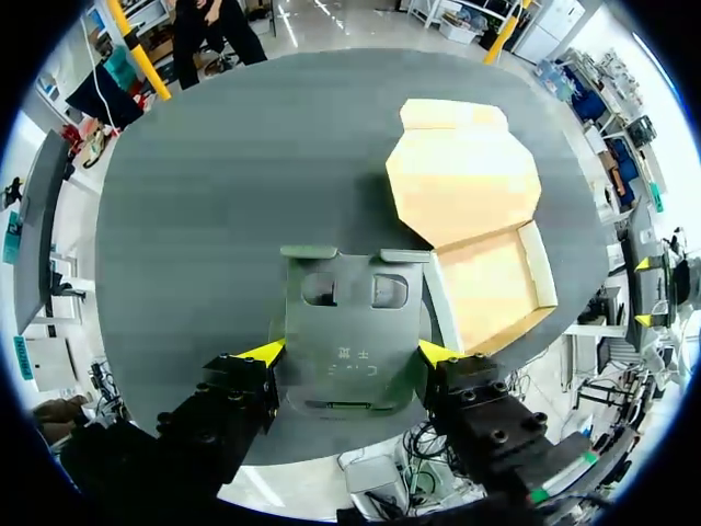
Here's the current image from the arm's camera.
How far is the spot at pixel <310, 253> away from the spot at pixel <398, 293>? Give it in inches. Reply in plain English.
Measured in 3D, the distance from the spot at pixel <310, 253> to the spot at pixel <398, 293> is 1.6 in.
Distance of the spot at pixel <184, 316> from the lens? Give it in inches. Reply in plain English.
The spot at pixel <184, 316> appears at a camera distance of 9.3 in.
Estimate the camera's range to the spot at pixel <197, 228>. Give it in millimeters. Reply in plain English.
Along the camera's viewing axis, the spot at pixel <197, 228> is 259 mm out.
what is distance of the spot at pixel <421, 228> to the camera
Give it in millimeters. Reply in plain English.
The depth of the spot at pixel <421, 228> is 231 mm.
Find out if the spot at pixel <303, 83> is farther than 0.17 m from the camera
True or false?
True.
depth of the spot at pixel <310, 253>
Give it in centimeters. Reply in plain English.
In camera coordinates, the spot at pixel <310, 253> has a depth of 9.1 cm.
